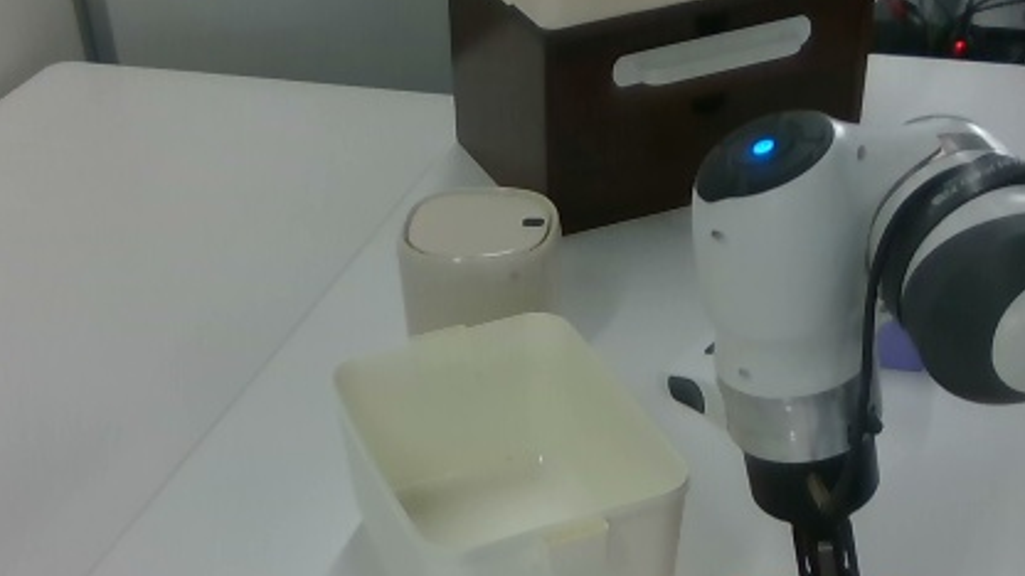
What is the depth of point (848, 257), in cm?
75.6
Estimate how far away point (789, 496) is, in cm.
85.3
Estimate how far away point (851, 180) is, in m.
0.744
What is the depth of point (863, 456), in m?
0.843
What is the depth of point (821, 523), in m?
0.860
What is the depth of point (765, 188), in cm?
72.9
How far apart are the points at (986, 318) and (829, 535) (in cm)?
21.2
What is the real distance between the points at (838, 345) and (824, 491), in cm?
9.9
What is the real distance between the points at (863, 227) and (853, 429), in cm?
11.5
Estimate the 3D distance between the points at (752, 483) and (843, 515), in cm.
5.5
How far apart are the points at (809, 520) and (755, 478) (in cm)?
3.9
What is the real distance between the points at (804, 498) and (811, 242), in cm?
17.3
